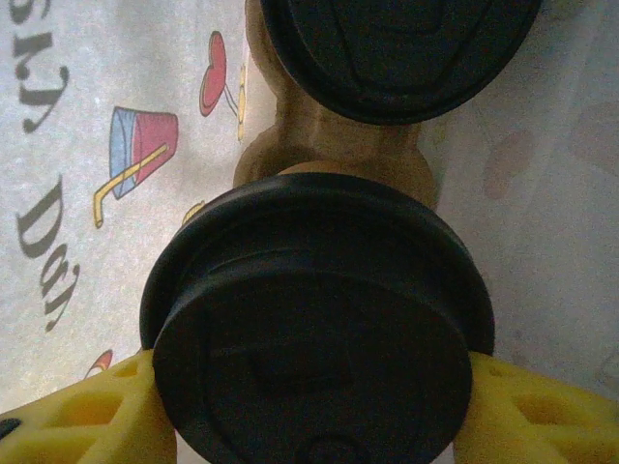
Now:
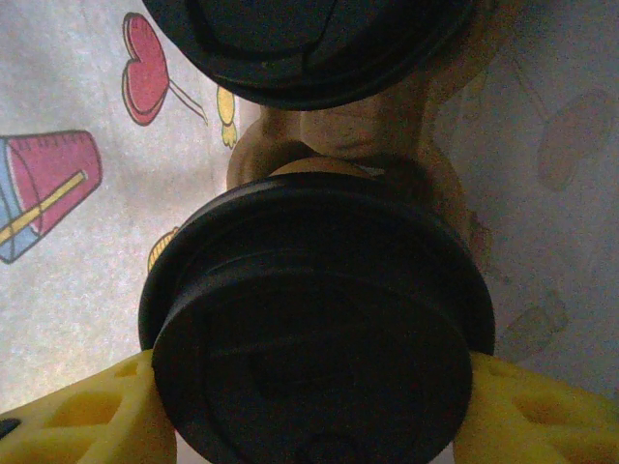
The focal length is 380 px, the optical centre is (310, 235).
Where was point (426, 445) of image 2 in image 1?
on the gripper
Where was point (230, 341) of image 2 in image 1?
moved
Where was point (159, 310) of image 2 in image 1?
on the gripper
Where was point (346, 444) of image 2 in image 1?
moved
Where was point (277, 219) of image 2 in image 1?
moved
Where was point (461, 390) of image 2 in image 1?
on the gripper
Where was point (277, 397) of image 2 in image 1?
moved
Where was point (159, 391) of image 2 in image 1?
on the gripper
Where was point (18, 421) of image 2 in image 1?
on the gripper
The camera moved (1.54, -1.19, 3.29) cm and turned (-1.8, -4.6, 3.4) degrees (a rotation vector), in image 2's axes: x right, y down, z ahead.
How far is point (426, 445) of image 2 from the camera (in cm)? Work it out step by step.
Match in image 1: it moves with the camera, so can't triangulate
Depth by eye ~ 8.3 cm
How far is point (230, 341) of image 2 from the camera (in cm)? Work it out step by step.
Match in image 1: it moved, so can't triangulate
Depth by eye ~ 7.4 cm
